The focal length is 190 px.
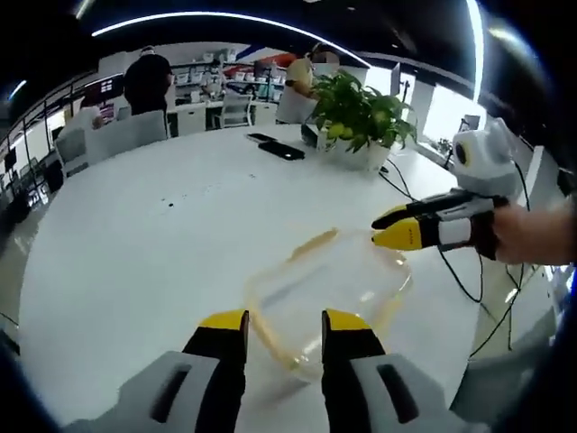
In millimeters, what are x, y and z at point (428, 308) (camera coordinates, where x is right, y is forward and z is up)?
(226, 215, -135)

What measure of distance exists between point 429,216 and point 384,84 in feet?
20.929

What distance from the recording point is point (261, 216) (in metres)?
0.339

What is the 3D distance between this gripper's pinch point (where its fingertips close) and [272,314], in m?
0.097

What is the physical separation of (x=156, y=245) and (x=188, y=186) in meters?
0.186

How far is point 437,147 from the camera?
284.7 cm

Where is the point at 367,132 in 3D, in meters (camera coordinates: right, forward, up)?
(0.253, 0.501, 0.282)

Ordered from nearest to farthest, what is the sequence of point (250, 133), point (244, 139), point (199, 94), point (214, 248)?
1. point (214, 248)
2. point (244, 139)
3. point (250, 133)
4. point (199, 94)

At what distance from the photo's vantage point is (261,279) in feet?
0.789

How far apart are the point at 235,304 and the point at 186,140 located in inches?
29.51

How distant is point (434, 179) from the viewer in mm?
762

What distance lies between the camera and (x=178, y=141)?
2.198ft

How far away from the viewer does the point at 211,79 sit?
337.9 centimetres

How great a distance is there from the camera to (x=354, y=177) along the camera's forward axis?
1.786 feet

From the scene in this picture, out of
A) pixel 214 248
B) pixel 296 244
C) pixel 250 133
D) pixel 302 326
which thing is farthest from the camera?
pixel 250 133

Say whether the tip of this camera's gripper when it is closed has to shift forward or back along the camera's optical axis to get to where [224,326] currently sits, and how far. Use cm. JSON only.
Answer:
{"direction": "back", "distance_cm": 4.2}

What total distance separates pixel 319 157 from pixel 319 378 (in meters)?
0.632

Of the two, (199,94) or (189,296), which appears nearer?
(189,296)

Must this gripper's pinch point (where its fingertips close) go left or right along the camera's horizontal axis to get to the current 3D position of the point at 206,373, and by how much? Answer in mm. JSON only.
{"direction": "left", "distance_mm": 24}

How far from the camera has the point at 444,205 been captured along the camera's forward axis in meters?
0.159

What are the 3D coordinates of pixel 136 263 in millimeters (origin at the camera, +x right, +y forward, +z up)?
(-224, 217, -60)

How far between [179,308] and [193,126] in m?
2.793

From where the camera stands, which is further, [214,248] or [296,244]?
[296,244]

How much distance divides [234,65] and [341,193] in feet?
18.031

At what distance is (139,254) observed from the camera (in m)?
0.231

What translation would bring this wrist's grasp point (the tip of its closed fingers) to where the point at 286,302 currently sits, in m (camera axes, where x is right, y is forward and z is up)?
(0.003, 0.094, -0.045)

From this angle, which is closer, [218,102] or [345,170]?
[345,170]
